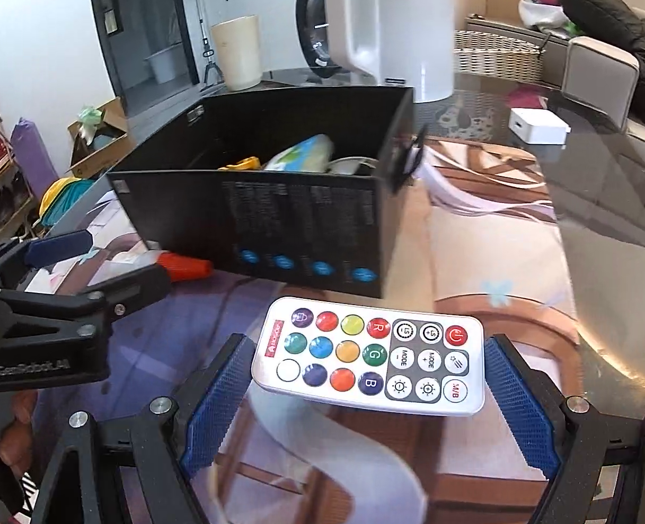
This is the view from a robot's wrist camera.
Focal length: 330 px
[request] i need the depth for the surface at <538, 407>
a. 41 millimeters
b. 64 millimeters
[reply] b
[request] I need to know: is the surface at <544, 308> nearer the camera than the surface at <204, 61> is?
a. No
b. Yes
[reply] b
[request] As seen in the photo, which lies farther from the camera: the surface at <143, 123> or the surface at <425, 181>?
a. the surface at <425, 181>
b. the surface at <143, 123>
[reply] b
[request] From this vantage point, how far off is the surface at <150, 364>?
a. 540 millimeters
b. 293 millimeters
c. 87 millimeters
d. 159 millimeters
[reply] d
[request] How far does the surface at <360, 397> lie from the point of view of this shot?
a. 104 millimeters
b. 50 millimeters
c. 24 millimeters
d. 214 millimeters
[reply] a
